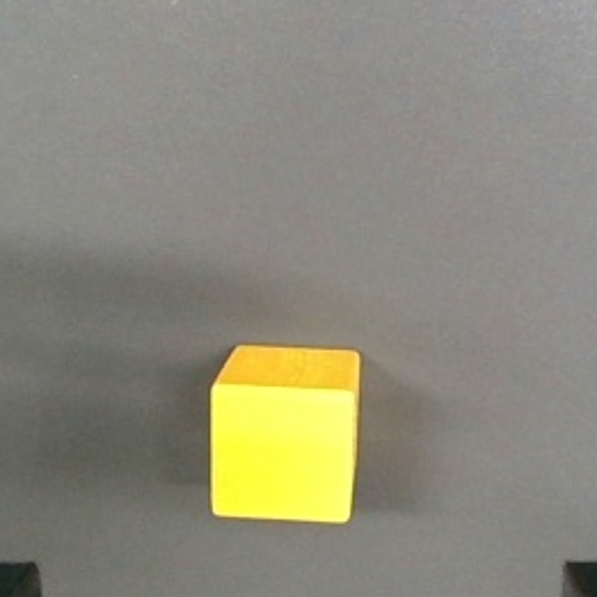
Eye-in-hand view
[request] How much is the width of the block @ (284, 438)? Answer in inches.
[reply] 2.0 in
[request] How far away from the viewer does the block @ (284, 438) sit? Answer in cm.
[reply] 31.0 cm
